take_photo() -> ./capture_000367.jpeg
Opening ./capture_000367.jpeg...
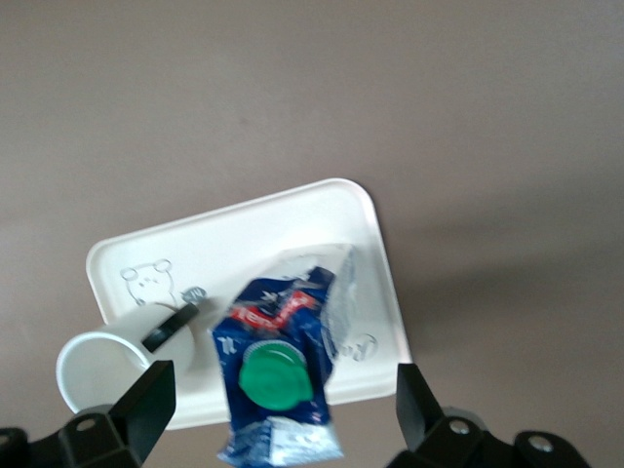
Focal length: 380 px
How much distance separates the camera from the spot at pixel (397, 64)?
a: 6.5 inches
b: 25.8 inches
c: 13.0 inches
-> c
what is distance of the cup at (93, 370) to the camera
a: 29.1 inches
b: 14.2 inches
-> b
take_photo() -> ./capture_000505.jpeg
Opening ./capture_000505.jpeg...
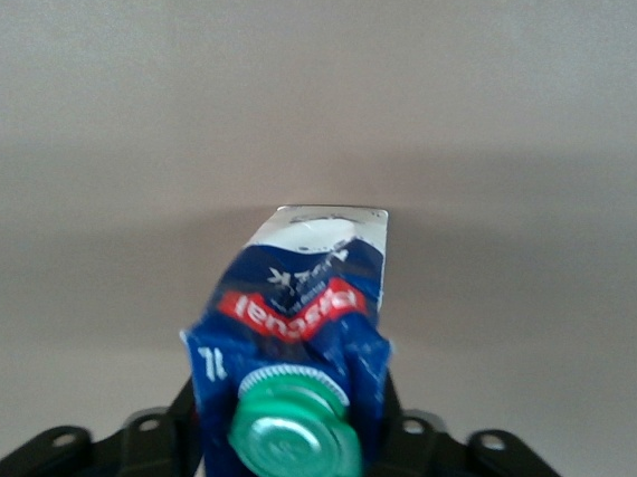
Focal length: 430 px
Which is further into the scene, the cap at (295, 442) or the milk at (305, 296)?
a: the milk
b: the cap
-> a
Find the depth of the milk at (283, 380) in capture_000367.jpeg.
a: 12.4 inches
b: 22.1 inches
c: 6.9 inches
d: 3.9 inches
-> c
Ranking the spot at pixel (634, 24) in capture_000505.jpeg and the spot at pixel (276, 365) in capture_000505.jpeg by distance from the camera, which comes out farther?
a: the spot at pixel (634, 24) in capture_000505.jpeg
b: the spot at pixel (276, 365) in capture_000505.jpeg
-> a
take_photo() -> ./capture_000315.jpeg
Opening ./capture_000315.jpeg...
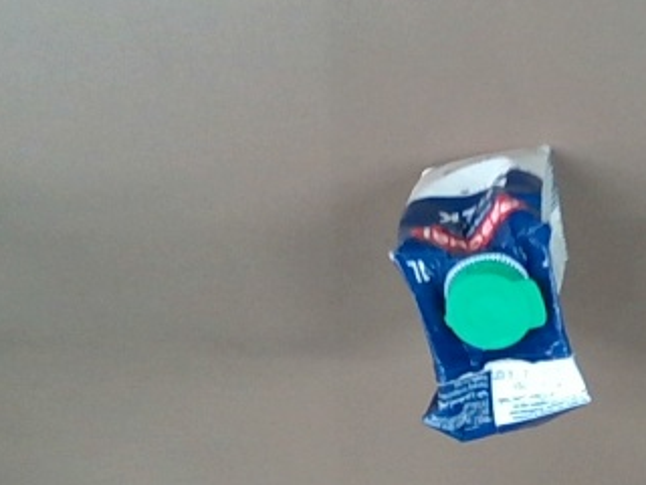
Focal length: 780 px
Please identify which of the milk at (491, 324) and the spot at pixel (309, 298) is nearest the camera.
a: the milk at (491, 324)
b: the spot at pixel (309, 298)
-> a
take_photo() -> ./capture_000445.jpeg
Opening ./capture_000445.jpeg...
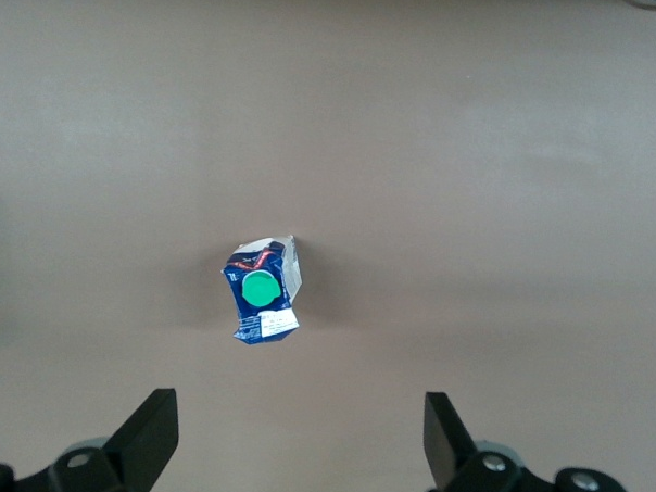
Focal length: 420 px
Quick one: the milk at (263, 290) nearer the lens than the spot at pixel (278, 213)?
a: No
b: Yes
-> b
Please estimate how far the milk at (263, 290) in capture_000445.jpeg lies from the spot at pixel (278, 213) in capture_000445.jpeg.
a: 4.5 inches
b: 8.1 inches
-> b
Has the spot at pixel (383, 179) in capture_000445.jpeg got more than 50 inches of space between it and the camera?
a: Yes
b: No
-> b
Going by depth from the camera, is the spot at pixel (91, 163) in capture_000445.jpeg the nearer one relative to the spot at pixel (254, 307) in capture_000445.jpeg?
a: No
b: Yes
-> a
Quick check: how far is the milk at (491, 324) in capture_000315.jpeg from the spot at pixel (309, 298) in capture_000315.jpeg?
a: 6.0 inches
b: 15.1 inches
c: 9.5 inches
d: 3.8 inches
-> c
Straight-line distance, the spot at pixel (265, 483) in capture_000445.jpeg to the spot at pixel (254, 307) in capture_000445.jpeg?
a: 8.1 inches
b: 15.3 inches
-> b
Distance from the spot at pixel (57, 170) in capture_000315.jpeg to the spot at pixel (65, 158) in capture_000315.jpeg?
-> 0.4 inches
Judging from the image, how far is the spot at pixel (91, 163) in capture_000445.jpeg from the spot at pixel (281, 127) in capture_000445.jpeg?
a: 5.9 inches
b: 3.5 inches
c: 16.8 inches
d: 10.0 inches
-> d
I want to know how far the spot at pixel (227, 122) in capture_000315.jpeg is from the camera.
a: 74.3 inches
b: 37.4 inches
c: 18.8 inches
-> c
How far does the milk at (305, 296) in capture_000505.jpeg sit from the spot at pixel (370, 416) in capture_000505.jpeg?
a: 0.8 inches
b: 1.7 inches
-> b
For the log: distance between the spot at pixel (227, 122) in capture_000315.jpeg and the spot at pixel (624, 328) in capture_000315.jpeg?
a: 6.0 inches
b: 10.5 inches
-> b
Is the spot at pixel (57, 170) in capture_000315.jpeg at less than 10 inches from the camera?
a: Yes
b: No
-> b
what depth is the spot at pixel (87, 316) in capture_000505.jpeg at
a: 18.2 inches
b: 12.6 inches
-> b
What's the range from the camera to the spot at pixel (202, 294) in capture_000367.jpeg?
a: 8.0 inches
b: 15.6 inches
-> b
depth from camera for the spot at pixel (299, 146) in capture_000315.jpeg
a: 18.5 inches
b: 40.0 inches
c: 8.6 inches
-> a
